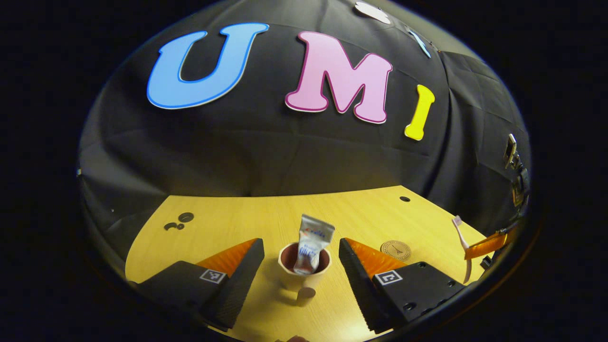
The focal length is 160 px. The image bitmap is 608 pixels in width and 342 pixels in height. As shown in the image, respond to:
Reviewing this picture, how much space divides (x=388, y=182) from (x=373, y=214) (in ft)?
0.904

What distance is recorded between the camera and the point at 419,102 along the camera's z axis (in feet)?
1.423

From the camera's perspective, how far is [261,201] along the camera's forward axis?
0.460 metres

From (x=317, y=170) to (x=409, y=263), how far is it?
40.5 cm

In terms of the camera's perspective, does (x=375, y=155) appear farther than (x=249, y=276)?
Yes

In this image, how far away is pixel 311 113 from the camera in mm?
368

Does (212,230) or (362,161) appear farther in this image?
(362,161)

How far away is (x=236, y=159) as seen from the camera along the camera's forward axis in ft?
1.264

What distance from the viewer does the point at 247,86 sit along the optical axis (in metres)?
0.284

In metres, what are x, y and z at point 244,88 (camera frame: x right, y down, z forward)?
(-0.139, -0.233, 0.285)

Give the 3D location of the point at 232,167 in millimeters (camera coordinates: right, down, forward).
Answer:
(-198, -24, 396)

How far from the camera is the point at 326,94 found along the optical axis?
0.346m

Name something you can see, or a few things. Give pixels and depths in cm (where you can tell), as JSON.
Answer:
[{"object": "yellow wooden desktop", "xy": [228, 223], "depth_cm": 33.5}, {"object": "tower emblem", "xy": [395, 250], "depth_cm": 28.0}, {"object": "white crinkled toothpaste tube", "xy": [311, 244]}]

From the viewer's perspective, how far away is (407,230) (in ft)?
1.154

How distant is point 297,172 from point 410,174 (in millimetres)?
603

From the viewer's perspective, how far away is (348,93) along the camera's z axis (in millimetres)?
356

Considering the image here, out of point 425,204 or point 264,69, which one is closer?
point 264,69

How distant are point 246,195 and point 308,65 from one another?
18.50 inches
